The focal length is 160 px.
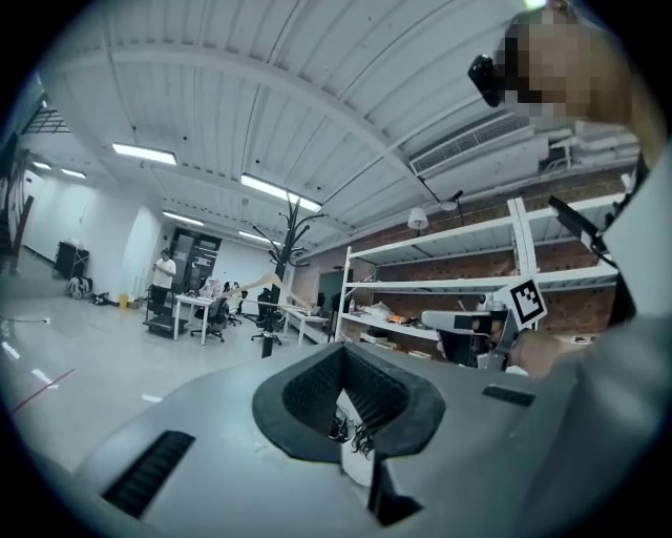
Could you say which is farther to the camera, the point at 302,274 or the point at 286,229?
the point at 302,274

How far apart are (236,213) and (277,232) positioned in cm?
130.8

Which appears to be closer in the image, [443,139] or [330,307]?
[443,139]

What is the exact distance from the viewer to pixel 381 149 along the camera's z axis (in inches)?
53.47

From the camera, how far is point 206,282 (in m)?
2.908

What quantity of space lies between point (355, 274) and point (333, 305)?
76.8 cm

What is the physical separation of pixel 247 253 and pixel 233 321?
2439 mm

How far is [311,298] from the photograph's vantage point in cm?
435.4

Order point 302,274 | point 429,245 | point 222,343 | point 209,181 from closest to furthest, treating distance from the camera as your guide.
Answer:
1. point 429,245
2. point 209,181
3. point 222,343
4. point 302,274

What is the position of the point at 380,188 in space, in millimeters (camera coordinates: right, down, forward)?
(643, -1196, 2220)

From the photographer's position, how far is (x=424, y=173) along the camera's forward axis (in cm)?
151.6

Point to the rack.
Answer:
[287,236]

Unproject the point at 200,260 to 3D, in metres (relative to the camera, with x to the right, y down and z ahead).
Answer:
(-4.893, -0.256, 4.575)

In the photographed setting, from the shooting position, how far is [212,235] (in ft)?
15.892

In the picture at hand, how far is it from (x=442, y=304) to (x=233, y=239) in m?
6.081

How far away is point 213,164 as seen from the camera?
6.193ft

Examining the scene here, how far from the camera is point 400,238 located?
245.1cm

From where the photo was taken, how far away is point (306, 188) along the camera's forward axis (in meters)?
2.471
